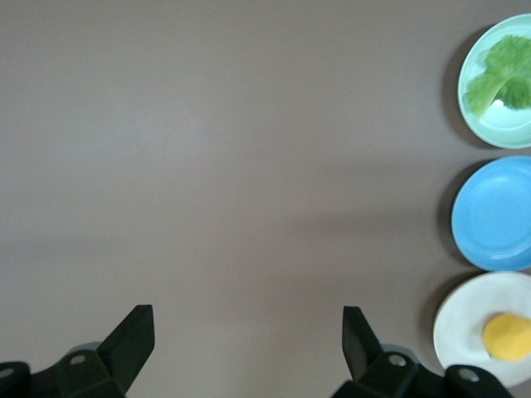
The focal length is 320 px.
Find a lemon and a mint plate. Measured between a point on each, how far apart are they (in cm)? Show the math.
Lemon: pixel (508, 336), depth ≈ 54.3 cm
Mint plate: pixel (498, 133), depth ≈ 52.3 cm
Offset in the image plane ≈ 34.2 cm
Depth offset = 54.3 - 52.3 = 2.0 cm
Distance = sqrt(offset in the image plane^2 + depth offset^2) = sqrt(34.2^2 + 2.0^2) = 34.3 cm
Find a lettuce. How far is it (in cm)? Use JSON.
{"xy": [499, 75], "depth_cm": 50.2}
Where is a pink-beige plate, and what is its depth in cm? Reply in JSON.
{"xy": [460, 318], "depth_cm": 58.2}
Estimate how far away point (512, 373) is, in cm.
59.5
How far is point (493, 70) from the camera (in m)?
0.506
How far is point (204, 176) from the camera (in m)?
0.545
